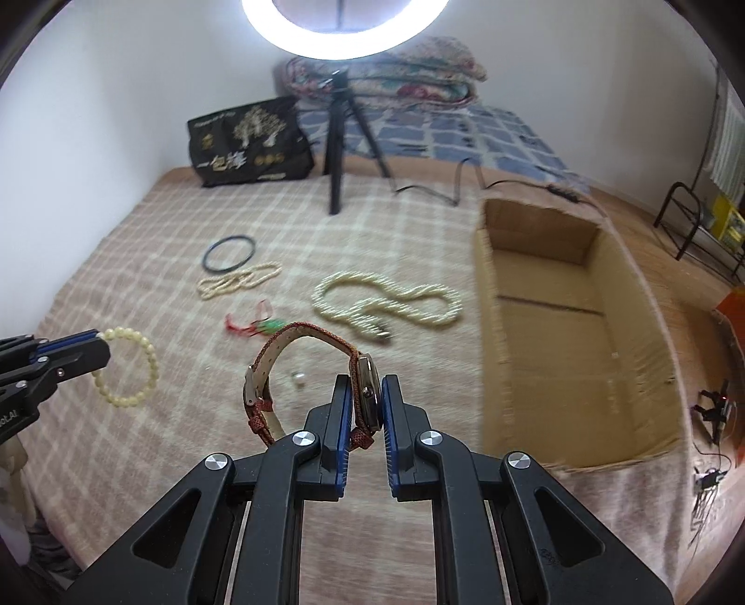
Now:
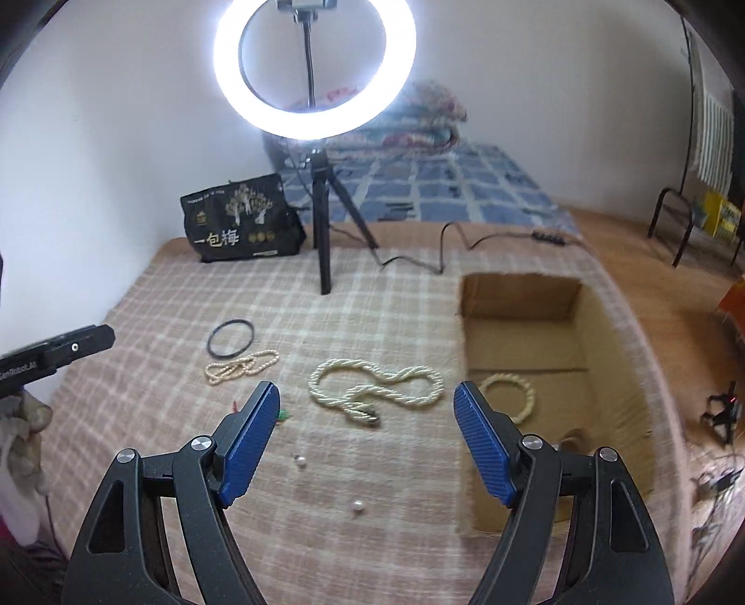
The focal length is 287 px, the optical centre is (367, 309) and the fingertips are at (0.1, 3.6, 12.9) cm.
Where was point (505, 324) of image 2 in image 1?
[522, 258]
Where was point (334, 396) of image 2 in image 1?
[340, 308]
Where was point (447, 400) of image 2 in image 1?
[464, 322]
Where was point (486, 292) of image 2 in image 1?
[506, 220]
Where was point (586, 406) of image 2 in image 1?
[604, 349]
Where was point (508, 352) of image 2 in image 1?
[525, 283]
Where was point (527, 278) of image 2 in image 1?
[547, 212]
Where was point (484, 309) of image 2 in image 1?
[501, 240]
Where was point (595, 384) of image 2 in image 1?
[612, 330]
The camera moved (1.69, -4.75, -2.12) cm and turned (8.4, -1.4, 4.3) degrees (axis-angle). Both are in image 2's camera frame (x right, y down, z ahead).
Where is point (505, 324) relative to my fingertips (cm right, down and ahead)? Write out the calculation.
In image 1: (522, 258)
Lens distortion: too large to triangulate
Depth ≈ 31.2 cm
Right of the camera ≈ 16.5 cm
Down from the camera ≈ 1.8 cm
From the fingertips = (right, down, depth) - fingertips = (16.5, 1.8, 31.2) - (0.1, 3.6, 12.9) = (16.4, -1.8, 18.3) cm
Would the fingertips close on that exact spot? no
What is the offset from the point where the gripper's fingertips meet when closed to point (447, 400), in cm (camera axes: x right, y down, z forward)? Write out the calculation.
In image 1: (464, 322)
Lens distortion: too large to triangulate
Depth ≈ 25.8 cm
Right of the camera ≈ 7.7 cm
Down from the camera ≈ 8.8 cm
From the fingertips = (right, down, depth) - fingertips = (7.7, 8.8, 25.8) - (0.1, 3.6, 12.9) = (7.6, 5.2, 12.9) cm
Would the fingertips close on that exact spot? no
